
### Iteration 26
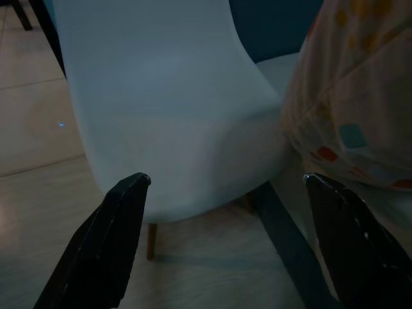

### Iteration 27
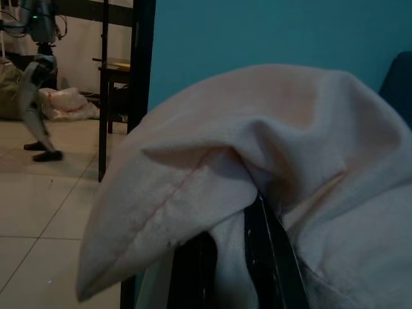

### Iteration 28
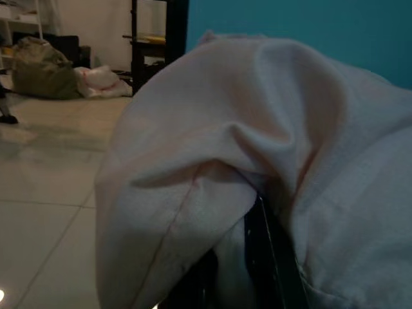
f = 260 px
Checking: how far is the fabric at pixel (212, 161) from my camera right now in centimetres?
7.5

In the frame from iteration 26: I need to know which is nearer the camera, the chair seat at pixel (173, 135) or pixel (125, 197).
pixel (125, 197)

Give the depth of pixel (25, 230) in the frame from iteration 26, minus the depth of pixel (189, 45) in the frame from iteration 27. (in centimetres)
40.9

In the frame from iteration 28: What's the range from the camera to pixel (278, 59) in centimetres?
8.3

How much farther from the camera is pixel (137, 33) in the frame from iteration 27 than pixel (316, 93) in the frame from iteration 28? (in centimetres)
32.1

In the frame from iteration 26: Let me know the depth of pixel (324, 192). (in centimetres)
9.7

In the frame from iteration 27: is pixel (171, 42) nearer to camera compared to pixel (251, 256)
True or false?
false

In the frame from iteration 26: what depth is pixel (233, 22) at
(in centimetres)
65.3

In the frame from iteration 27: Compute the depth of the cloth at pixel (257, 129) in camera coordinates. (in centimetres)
7.2

